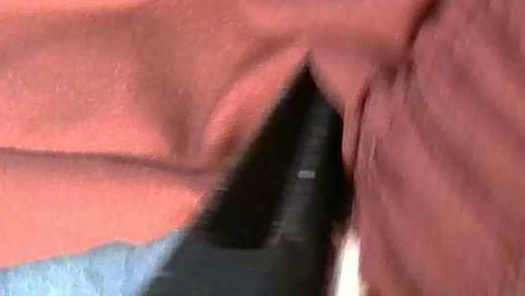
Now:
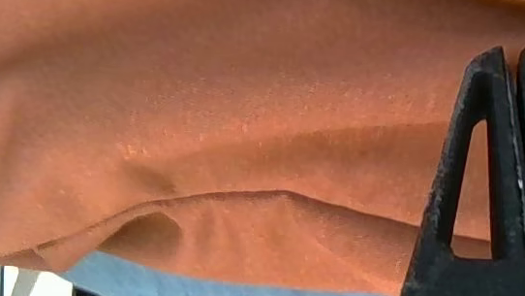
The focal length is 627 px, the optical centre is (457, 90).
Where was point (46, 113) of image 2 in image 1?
out of view
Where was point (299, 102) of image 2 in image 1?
out of view
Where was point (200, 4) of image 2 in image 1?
out of view
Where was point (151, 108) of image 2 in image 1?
out of view
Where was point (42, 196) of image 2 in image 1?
out of view
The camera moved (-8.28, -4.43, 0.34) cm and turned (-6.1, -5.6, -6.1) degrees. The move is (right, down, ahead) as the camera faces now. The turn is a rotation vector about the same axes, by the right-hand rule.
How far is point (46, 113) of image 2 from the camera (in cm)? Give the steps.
Match in image 1: out of view, so can't triangulate
Depth by eye ≈ 18.7 cm
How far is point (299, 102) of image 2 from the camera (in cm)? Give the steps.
Match in image 1: out of view, so can't triangulate
Depth by eye ≈ 16.8 cm
